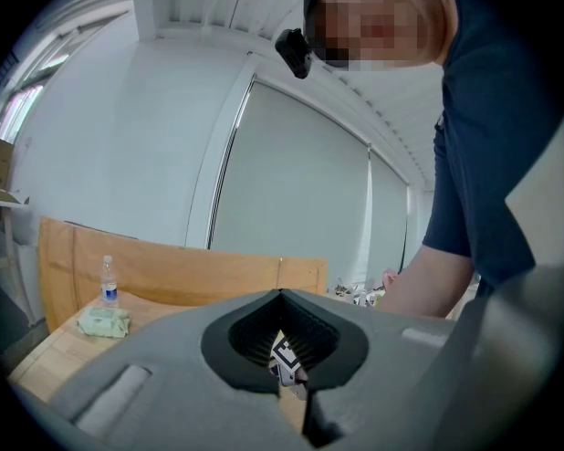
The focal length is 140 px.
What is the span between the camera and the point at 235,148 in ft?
2.951

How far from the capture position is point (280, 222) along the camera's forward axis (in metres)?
1.070

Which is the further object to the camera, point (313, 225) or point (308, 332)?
point (313, 225)

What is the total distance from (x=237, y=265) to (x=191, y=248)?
260mm

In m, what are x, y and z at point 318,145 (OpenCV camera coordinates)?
(0.368, -0.801, 1.236)

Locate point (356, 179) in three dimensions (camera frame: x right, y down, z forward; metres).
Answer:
(0.891, -0.553, 1.483)

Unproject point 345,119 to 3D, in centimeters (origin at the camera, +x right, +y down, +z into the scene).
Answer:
(75.9, -128.1, 131.6)

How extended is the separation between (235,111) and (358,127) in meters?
1.531

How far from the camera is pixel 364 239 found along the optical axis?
1.558 m

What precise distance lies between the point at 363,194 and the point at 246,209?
1420 millimetres

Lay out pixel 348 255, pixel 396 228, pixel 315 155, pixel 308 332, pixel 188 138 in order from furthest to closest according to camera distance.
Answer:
pixel 396 228, pixel 348 255, pixel 315 155, pixel 188 138, pixel 308 332

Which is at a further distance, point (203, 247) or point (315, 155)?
point (315, 155)

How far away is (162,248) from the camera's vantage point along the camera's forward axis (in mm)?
562

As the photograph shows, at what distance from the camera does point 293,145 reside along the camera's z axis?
111.0cm

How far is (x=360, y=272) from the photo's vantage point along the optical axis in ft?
5.097

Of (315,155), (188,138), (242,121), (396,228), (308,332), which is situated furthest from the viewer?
(396,228)

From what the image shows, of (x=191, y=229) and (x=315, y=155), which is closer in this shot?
(x=191, y=229)

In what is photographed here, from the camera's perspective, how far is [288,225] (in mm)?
1103

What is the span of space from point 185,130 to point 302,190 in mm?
954

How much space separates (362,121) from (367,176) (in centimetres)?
74.0

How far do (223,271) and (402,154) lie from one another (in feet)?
10.177

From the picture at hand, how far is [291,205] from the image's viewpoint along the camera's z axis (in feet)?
3.645

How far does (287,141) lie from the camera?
1086 mm
